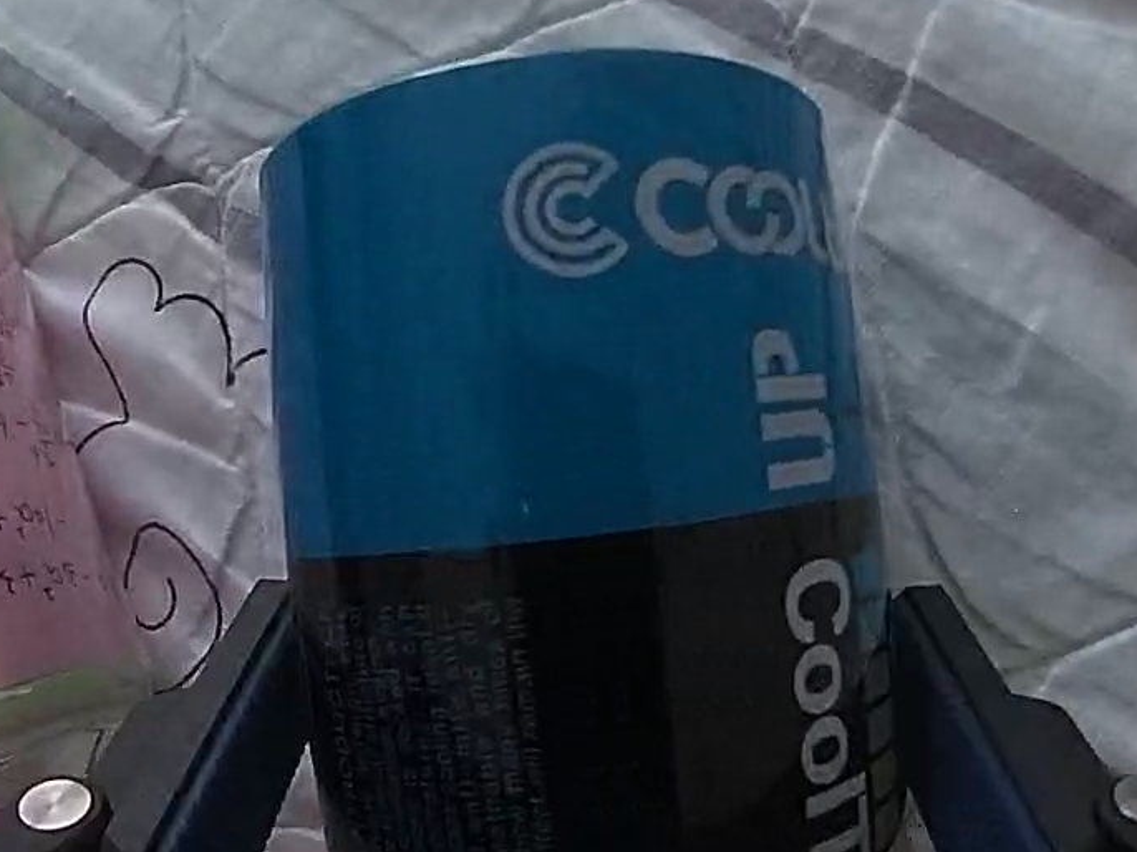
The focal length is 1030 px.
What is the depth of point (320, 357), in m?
0.10
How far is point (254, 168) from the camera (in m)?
0.17
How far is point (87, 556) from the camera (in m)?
0.14
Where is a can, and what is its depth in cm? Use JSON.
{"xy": [580, 508], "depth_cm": 8.6}
